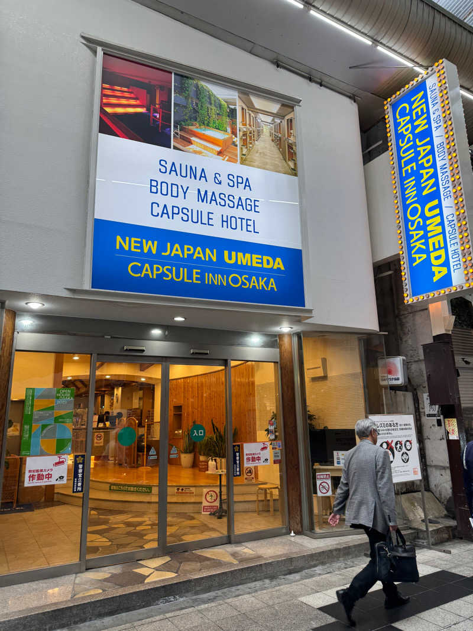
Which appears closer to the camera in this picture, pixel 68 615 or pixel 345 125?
pixel 68 615

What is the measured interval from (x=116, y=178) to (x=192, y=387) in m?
2.79

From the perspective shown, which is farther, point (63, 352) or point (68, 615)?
point (63, 352)

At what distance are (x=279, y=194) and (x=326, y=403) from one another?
9.96ft

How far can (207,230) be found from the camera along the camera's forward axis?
17.1ft

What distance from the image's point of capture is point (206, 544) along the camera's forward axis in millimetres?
5551

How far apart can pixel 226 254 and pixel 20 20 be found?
3318 mm

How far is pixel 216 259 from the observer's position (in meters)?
5.19

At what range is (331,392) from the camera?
642 centimetres

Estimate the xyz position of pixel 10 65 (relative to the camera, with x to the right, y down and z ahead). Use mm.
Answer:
(-2351, -2600, 4531)

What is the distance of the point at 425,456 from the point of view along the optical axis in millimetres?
7379

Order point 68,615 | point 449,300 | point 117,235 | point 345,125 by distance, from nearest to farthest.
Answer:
point 68,615 < point 117,235 < point 449,300 < point 345,125

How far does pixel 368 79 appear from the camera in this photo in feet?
22.6

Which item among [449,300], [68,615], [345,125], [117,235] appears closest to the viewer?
[68,615]

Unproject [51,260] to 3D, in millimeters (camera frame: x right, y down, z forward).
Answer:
(-1880, -558, 4422)

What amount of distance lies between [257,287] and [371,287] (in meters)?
2.09

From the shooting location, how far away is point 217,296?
5.08 m

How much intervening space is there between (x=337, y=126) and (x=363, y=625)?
6.40 metres

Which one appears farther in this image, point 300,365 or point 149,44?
point 300,365

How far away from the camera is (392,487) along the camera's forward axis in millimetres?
3689

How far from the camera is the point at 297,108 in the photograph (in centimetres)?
634

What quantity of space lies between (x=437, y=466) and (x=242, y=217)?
5.22 m

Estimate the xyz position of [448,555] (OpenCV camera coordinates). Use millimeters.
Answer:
(2707, 3058, 5566)
